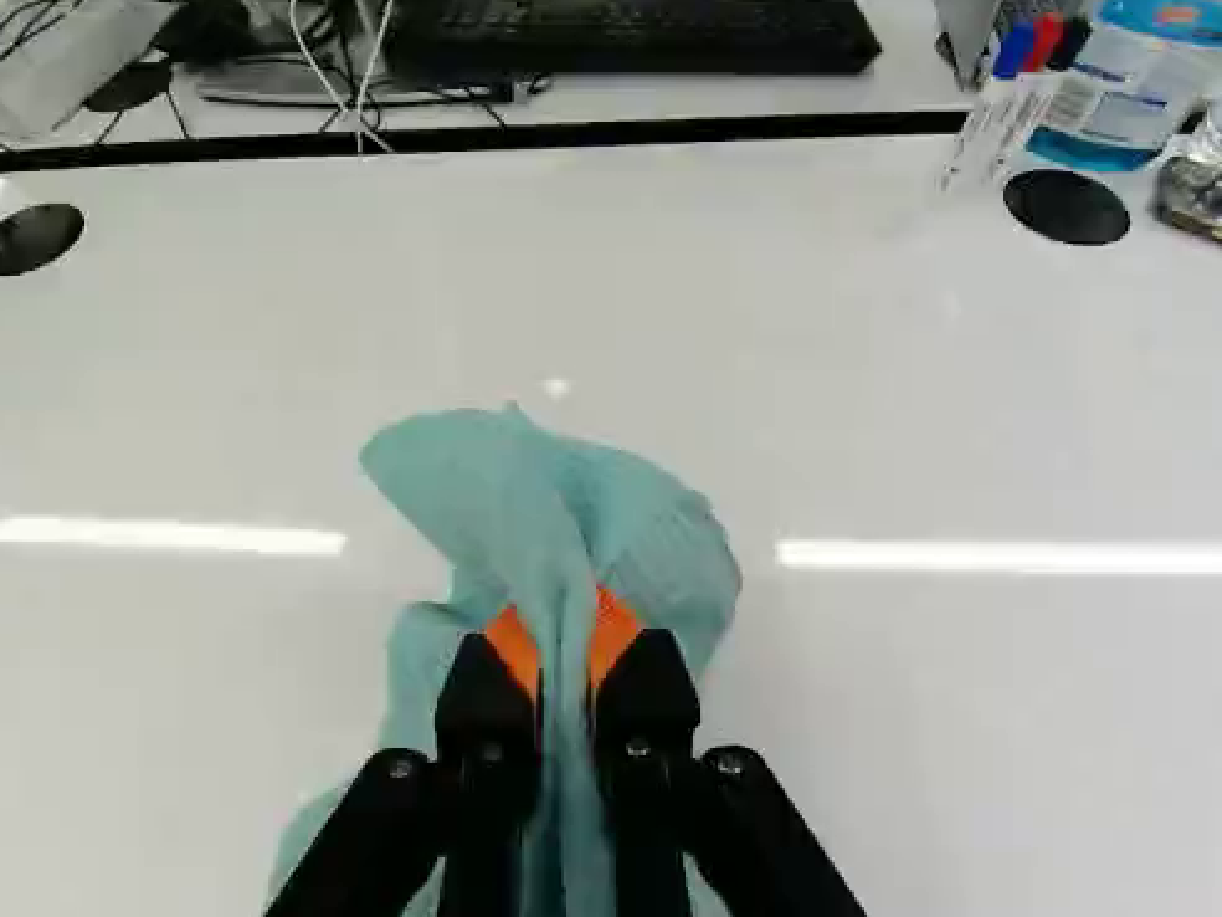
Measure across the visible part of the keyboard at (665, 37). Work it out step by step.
Real size ≈ 43.5 cm
Endpoints: (388, 37), (875, 37)
Apparent size = 875 − 388 = 487 px
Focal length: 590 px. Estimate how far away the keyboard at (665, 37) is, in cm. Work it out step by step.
Distance = focal length × real size ÷ apparent size = 590 × 43.5 ÷ 487 = 52.7 cm
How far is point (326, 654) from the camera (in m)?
0.310
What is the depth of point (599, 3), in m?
0.555
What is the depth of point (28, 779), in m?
0.289
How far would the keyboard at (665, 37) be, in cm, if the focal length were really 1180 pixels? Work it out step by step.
Distance = focal length × real size ÷ apparent size = 1180 × 43.5 ÷ 487 = 105.4 cm
